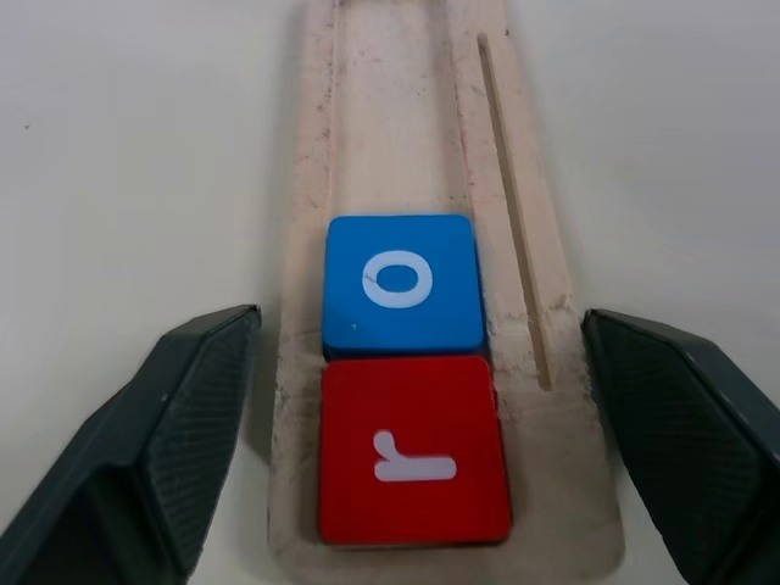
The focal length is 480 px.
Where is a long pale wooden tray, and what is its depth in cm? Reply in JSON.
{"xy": [418, 122], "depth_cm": 12.5}
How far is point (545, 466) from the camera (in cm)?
8.4
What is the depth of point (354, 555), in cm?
7.9
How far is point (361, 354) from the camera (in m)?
0.09
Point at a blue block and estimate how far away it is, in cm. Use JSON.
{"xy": [402, 280], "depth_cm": 9.6}
